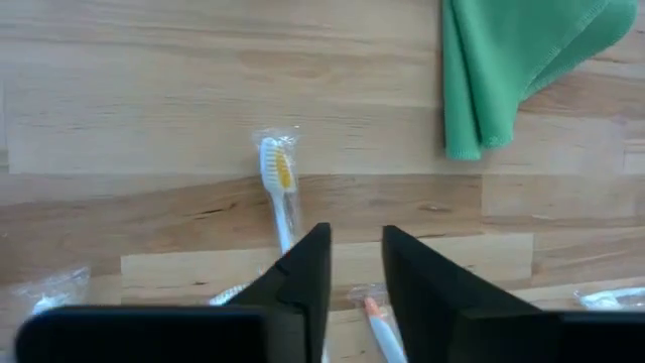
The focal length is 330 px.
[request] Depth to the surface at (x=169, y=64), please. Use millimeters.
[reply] 175 mm
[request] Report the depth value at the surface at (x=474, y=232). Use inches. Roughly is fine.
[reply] 9 in
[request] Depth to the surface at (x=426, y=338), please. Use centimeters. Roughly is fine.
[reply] 7 cm
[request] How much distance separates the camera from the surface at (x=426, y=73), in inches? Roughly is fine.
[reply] 8 in
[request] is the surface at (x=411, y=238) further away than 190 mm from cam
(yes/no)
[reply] no
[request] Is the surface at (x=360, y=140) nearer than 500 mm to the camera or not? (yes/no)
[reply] yes
